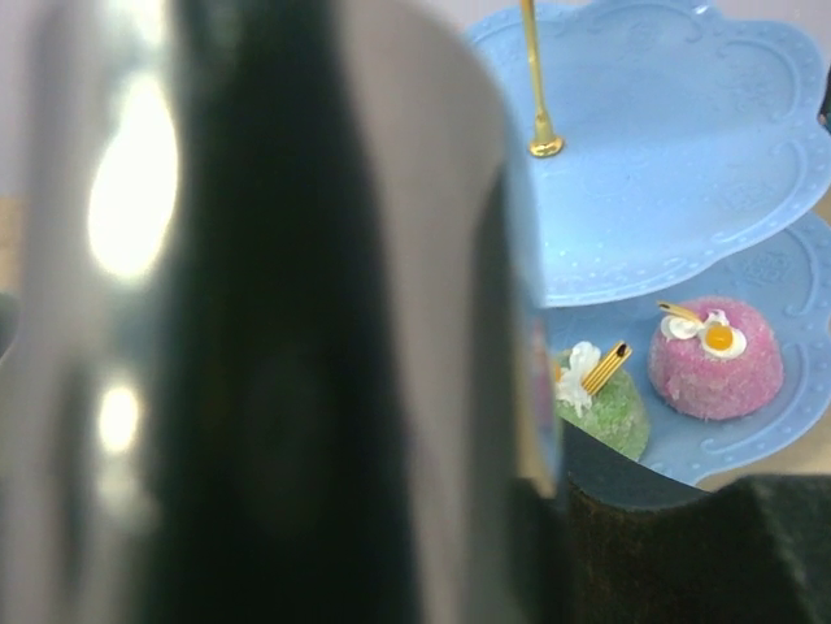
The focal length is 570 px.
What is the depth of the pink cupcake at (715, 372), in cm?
24.6
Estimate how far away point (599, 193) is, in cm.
21.5
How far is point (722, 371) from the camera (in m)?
0.23
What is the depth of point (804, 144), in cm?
19.0
